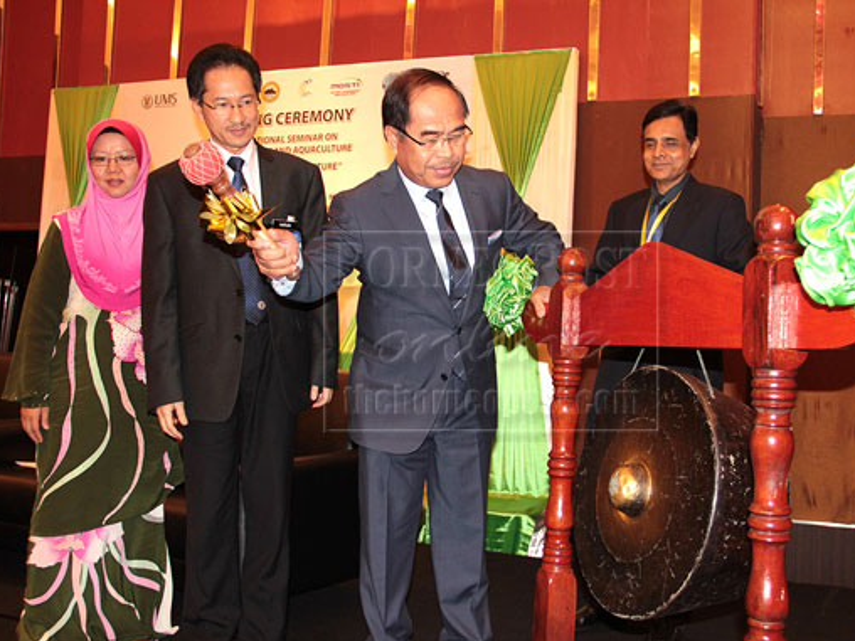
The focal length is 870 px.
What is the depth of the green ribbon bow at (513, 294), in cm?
213.5
